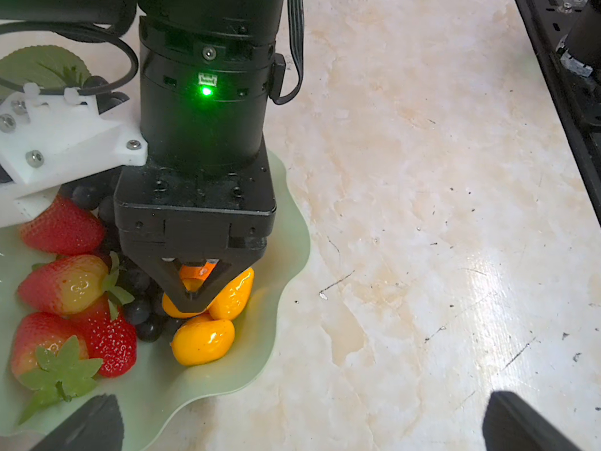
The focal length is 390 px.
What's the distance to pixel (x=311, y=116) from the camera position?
39.9 cm
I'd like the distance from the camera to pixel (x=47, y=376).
21.5 cm
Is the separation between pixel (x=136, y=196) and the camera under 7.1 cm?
no
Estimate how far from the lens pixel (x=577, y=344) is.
28.6 cm
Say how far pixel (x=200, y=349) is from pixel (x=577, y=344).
26.6 cm
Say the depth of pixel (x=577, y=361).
28.0 cm
